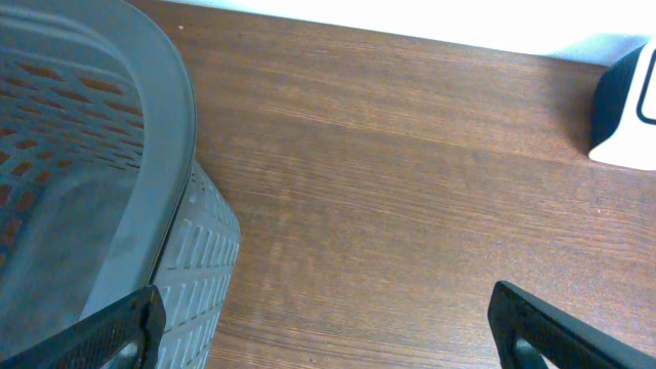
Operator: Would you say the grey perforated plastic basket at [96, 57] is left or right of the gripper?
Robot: Left
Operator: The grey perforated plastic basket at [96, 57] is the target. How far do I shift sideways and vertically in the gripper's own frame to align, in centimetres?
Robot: Left by 12.5 centimetres, up by 5.6 centimetres
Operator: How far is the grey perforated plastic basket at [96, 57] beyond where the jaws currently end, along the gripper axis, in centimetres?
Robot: Around 11.9 centimetres
